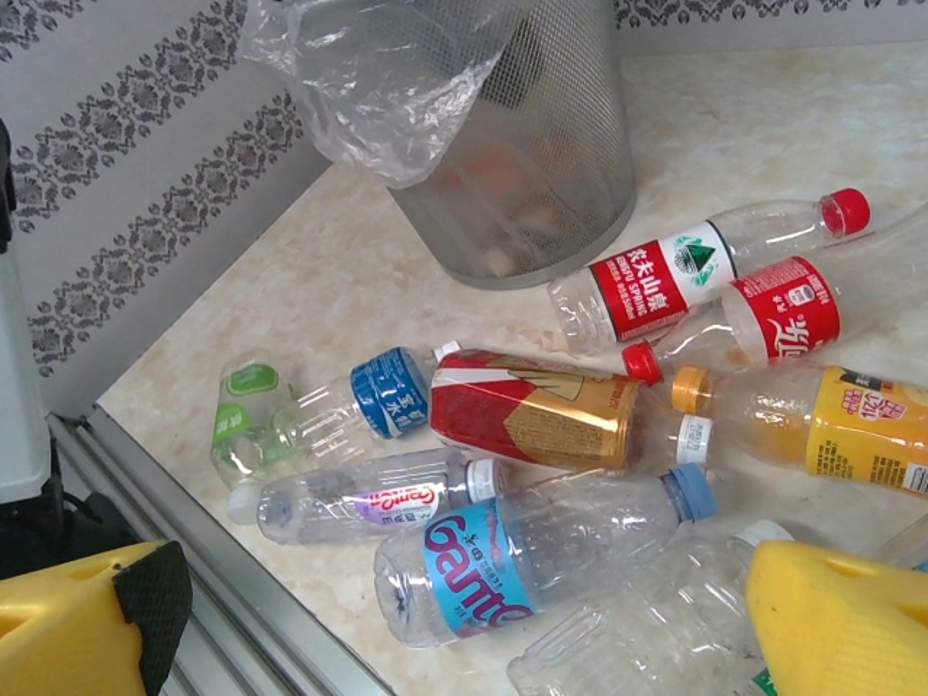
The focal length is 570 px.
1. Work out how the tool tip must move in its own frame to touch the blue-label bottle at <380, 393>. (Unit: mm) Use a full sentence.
Using the gripper's own axes, the move from the fingertips to the blue-label bottle at <380, 393> is 63 mm left, 142 mm down and 307 mm forward.
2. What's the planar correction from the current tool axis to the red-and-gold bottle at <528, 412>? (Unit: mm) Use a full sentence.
The in-plane displacement from the gripper axis to the red-and-gold bottle at <528, 412> amounts to 41 mm right and 118 mm down.
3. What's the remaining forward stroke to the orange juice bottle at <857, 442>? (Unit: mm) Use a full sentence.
Along where the gripper points, the separation between its tips and the orange juice bottle at <857, 442> is 170 mm.
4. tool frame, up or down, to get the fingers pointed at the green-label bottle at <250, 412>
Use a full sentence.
For pointing at the green-label bottle at <250, 412>, the required vertical shift in the gripper frame is down.
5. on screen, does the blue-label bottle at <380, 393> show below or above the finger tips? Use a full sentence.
The blue-label bottle at <380, 393> appears above the finger tips in the photo.
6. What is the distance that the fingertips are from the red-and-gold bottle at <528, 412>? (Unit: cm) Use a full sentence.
The gap from the gripper tips to the red-and-gold bottle at <528, 412> is around 27.1 cm.
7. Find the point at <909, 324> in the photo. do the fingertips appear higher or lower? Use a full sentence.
In the photo, the fingertips appear lower than the point at <909, 324>.
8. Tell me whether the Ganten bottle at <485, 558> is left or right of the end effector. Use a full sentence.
To line up with the Ganten bottle at <485, 558>, the gripper must shift right.
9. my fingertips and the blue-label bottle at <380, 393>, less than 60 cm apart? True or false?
true
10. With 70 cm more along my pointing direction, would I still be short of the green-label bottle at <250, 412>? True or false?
false
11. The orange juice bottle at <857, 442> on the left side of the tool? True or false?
false
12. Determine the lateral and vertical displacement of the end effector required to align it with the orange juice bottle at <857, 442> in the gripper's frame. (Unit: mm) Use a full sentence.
To line the gripper up with the orange juice bottle at <857, 442> in its own frame, it should move 200 mm right and 93 mm down.
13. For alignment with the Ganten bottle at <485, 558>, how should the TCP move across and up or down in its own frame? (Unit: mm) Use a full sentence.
Aligning the claw with the Ganten bottle at <485, 558> in the end effector's frame takes 11 mm right and 161 mm down.
